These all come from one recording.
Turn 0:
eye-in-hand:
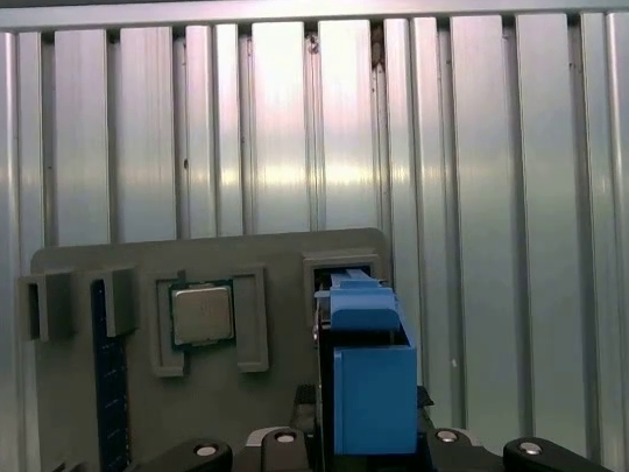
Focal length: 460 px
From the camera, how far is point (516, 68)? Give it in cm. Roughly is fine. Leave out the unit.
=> 28
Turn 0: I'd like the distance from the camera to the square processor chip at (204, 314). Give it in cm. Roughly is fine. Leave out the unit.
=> 26
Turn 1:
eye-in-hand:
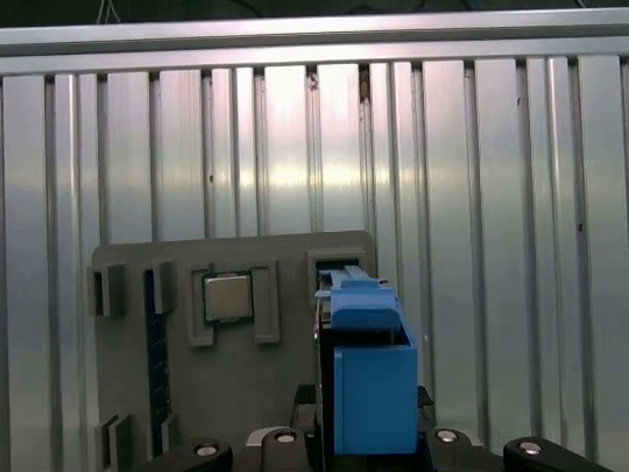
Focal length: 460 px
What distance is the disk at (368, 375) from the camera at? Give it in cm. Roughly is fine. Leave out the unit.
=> 11
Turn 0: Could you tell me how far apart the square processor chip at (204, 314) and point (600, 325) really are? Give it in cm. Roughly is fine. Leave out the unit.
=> 23
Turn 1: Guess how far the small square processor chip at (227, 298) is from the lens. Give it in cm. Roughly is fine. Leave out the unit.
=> 33
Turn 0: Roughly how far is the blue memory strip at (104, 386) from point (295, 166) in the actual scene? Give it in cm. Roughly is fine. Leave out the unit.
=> 16
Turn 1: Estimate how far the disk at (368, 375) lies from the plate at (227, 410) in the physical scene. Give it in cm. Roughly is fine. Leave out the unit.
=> 26
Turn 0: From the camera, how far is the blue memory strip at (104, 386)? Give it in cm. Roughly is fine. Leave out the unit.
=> 25
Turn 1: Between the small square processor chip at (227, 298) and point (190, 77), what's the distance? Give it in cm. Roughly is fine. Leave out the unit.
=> 17
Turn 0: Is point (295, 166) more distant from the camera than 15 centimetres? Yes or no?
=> Yes
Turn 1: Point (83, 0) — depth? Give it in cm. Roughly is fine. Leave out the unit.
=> 120
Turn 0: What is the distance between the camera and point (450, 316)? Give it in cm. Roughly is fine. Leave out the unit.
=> 27
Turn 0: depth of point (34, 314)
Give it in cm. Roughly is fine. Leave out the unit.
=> 25
